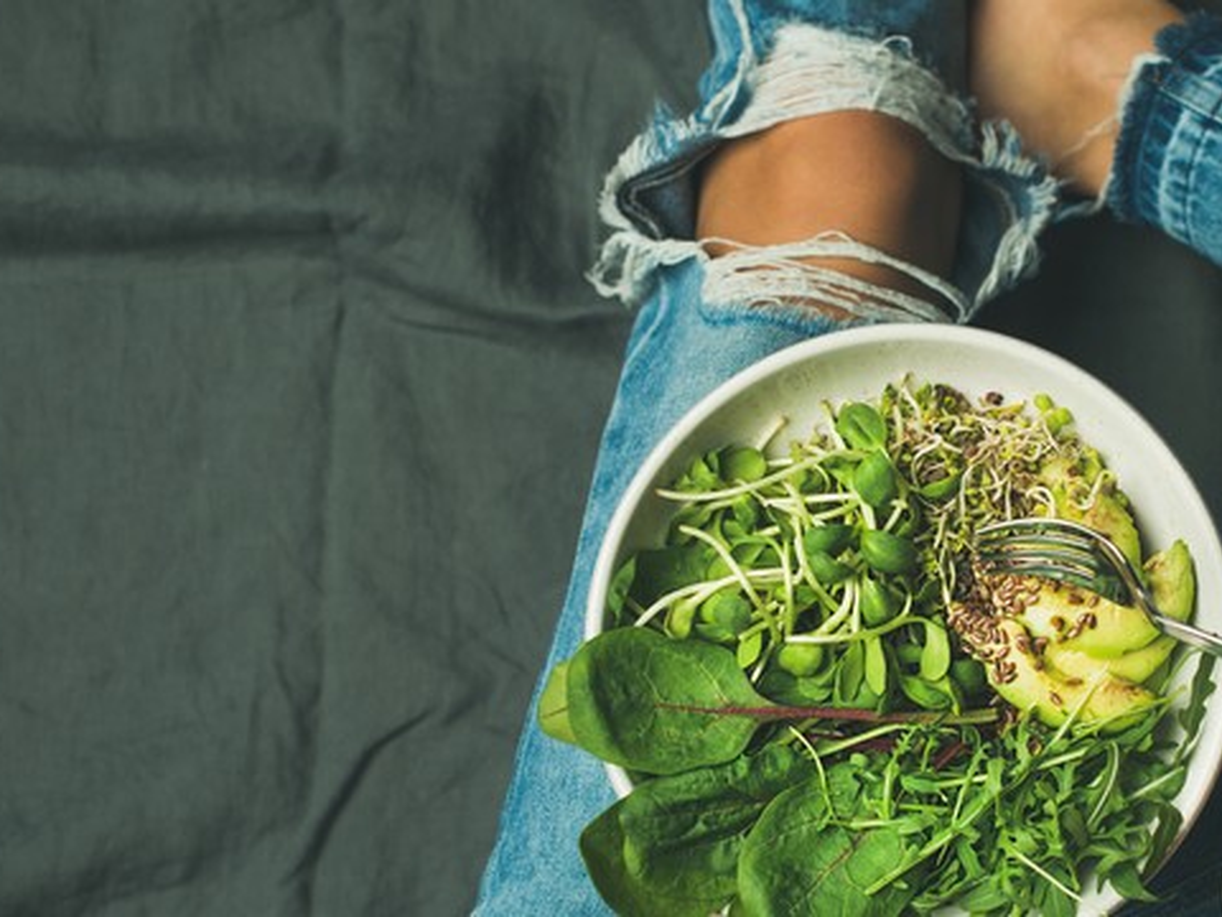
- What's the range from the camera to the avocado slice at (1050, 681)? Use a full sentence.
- The avocado slice at (1050, 681) lies at roughly 56.9 cm from the camera.
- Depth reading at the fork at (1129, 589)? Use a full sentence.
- The distance between the lens and the fork at (1129, 589) is 57.4 cm.
